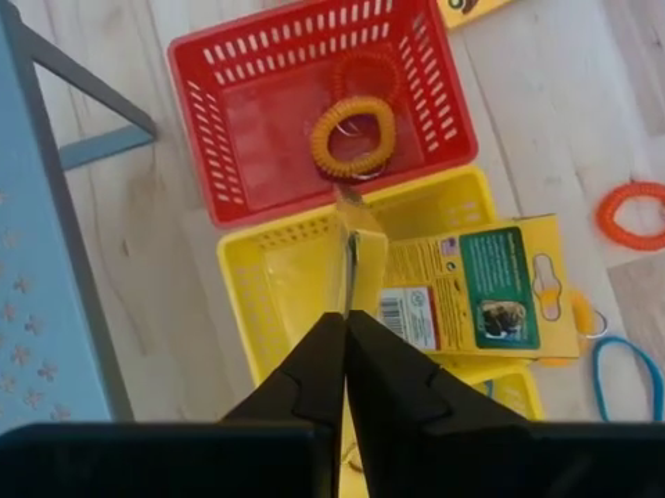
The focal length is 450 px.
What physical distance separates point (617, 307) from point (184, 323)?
289 mm

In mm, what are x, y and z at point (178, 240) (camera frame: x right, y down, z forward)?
(-107, -6, 304)

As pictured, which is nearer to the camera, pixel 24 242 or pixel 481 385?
pixel 24 242

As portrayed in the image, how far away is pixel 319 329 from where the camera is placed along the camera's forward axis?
9.3cm

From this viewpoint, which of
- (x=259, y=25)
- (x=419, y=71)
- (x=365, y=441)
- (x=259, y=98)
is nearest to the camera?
(x=365, y=441)

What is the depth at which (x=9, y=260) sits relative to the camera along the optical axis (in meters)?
0.151

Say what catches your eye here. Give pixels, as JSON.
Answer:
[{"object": "orange coil ring", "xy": [353, 136]}]

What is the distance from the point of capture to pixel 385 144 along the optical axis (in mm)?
281

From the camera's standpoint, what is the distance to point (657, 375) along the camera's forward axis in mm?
301

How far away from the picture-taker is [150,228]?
304mm

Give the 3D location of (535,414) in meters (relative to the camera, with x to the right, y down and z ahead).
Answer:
(0.108, 0.089, 0.245)

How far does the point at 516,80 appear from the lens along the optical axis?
308 millimetres

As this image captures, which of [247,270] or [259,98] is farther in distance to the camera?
[259,98]

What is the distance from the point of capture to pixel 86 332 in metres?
0.151

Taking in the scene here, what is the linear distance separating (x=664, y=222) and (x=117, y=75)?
38.4cm

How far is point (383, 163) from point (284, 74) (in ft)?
0.306

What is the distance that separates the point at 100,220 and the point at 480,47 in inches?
11.27

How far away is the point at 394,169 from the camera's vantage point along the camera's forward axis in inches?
11.93
